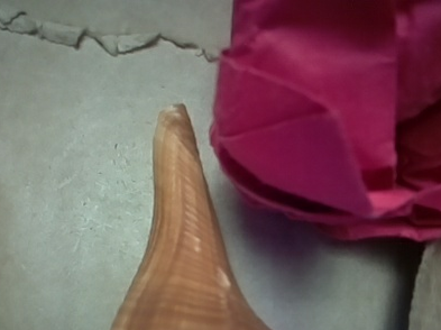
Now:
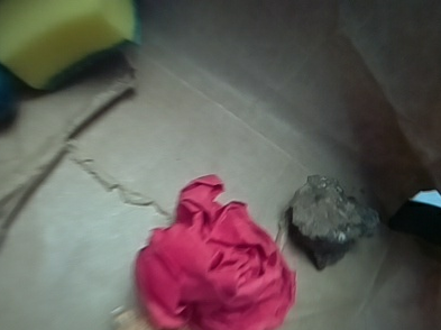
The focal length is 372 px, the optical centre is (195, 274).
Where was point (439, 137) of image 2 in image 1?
out of view
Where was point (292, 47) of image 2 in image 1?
out of view
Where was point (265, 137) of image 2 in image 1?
out of view
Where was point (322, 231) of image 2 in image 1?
out of view
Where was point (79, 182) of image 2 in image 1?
[18, 56]
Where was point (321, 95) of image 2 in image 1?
out of view
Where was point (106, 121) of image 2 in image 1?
out of view
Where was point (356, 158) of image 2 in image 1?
out of view
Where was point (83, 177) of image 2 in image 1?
[23, 46]
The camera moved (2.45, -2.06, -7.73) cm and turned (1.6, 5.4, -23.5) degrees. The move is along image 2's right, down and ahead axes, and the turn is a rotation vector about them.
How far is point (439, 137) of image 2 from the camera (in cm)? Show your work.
Match in image 1: out of view, so can't triangulate
Estimated depth ≈ 12.2 cm
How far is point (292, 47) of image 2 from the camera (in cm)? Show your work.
Match in image 1: out of view, so can't triangulate
Estimated depth ≈ 15.9 cm
